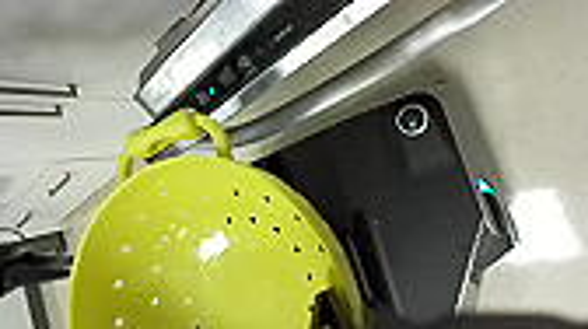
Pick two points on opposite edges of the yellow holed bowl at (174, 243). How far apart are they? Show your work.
Physical span ~ 12.4 cm
Edge pixels: (82, 243), (337, 243)
Span in pixels = 337 - 82 = 255 px
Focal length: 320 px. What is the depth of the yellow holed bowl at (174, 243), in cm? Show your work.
Distance from the camera = focal length * physical span / span in pixels = 320 * 12.4 / 255 = 15.6 cm
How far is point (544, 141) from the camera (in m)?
0.685
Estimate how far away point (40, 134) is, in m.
0.978
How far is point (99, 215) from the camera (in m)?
0.157
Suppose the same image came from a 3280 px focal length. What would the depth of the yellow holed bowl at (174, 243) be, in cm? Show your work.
Distance from the camera = focal length * physical span / span in pixels = 3280 * 12.4 / 255 = 159.5 cm
